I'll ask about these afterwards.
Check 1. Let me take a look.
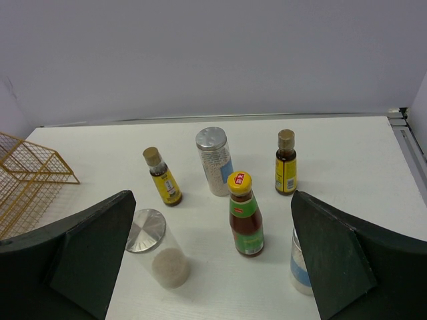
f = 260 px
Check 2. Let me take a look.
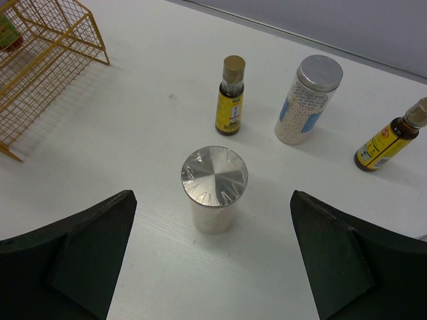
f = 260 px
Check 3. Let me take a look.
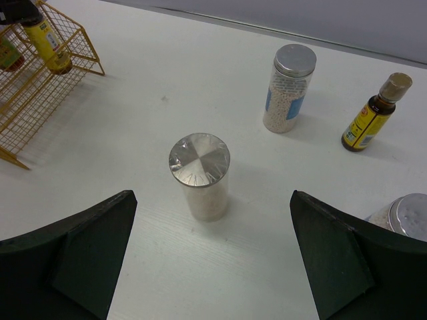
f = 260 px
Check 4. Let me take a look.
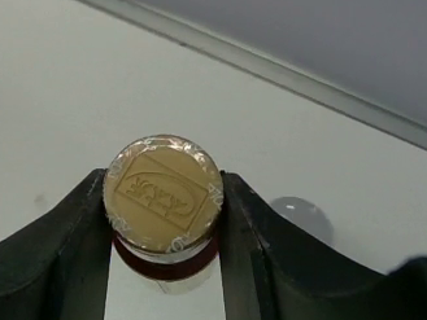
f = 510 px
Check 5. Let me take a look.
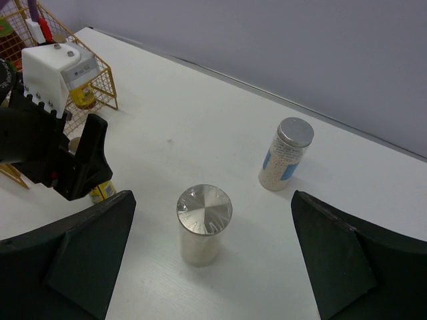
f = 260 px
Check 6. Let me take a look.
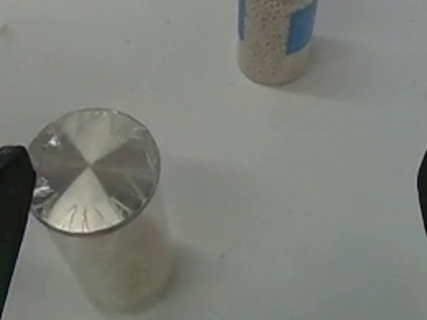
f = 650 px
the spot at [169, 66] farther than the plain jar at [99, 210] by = 22 centimeters
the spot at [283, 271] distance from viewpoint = 45 centimeters
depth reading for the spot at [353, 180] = 48 centimeters
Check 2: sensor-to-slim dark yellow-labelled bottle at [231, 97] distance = 37 centimeters
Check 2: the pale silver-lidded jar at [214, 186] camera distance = 26 centimeters
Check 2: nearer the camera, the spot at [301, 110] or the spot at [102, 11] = The spot at [301, 110]
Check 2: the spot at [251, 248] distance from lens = 38 centimeters
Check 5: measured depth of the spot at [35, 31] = 25 centimeters
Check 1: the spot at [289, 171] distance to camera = 49 centimeters
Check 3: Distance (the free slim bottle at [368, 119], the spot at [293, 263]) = 24 centimeters
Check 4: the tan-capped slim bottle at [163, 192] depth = 12 centimeters
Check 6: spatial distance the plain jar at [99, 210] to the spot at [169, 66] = 24 centimeters
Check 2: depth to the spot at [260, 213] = 40 centimeters
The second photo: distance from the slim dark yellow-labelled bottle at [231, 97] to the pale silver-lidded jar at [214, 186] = 16 centimeters
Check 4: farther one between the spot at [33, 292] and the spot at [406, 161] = The spot at [406, 161]
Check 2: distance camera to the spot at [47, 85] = 51 centimeters
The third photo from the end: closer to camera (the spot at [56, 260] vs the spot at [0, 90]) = The spot at [56, 260]
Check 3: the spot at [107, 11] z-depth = 69 centimeters
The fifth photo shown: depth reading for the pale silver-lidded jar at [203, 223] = 31 centimeters
